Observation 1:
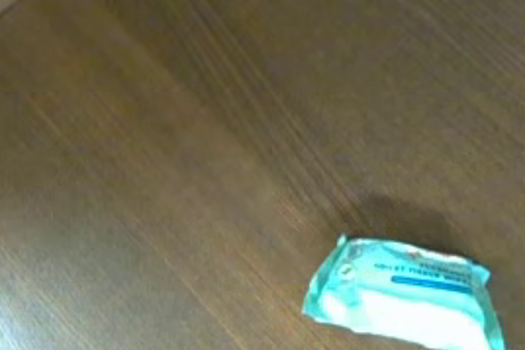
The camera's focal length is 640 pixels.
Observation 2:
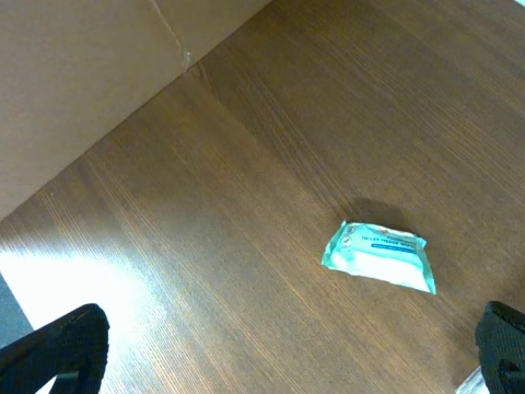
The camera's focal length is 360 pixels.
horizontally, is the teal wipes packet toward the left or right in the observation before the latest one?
right
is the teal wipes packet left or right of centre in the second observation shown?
right
